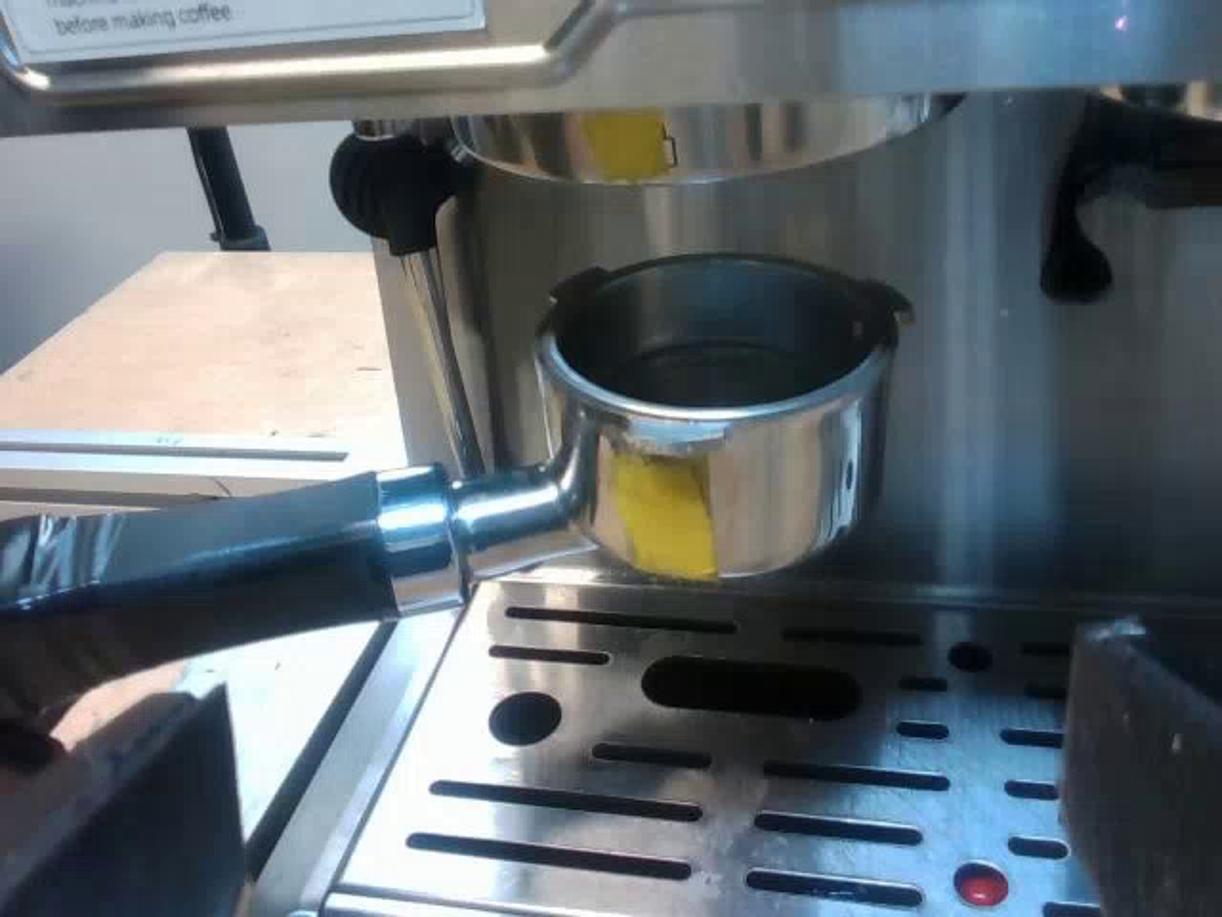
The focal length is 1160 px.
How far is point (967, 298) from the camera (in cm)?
27.6
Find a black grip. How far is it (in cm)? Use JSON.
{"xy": [392, 191], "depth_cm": 27.7}
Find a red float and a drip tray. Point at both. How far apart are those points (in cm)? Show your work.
Red float: at (978, 885), depth: about 24.5 cm
Drip tray: at (764, 803), depth: about 26.7 cm
Gap in the image plane: about 4.3 cm
Depth gap = 26.7 - 24.5 = 2.2 cm
Total distance = sqrt(gap in the image plane^2 + depth gap^2) = sqrt(4.3^2 + 2.2^2) = 4.8 cm
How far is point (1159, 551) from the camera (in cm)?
30.1
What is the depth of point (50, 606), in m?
0.184
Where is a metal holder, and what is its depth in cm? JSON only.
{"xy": [716, 449], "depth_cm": 17.9}
